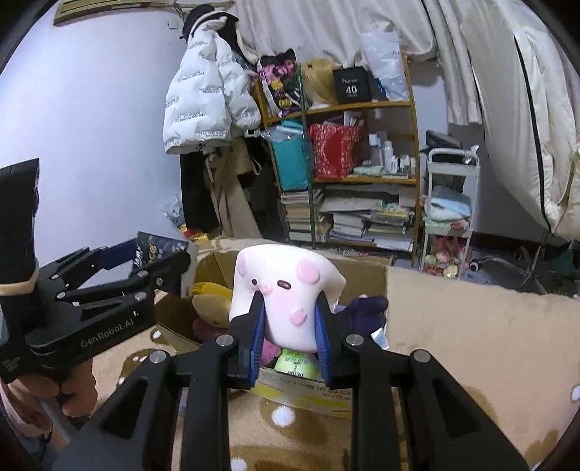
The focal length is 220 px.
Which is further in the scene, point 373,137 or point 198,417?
point 373,137

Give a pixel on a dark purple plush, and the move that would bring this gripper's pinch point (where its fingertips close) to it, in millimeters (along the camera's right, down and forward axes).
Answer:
(366, 311), offset (65, 24, 47)

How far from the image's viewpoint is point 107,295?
0.099 m

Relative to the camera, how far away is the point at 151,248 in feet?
0.556

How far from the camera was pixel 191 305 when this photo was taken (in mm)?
281

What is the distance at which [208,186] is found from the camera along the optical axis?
1100 mm

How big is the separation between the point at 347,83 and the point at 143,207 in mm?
1226

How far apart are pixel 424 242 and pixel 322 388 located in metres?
0.811

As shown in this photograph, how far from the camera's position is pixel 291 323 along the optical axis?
11.0 centimetres

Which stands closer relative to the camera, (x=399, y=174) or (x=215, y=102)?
(x=215, y=102)

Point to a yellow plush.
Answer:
(210,300)

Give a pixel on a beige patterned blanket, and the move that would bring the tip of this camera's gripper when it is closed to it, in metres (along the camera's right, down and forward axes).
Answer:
(471, 319), offset (0.274, 0.082, 0.110)

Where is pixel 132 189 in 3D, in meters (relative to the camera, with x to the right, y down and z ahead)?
(-0.883, -0.288, 1.014)

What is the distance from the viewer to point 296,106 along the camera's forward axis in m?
0.912

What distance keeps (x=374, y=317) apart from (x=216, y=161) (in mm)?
1084

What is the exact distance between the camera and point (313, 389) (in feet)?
0.485

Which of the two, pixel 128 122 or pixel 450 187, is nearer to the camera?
pixel 450 187

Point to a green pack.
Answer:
[295, 364]

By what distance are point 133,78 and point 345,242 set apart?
1577mm

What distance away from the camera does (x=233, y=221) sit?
1.237 meters

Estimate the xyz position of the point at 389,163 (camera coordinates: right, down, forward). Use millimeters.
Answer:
(452, -345, 894)
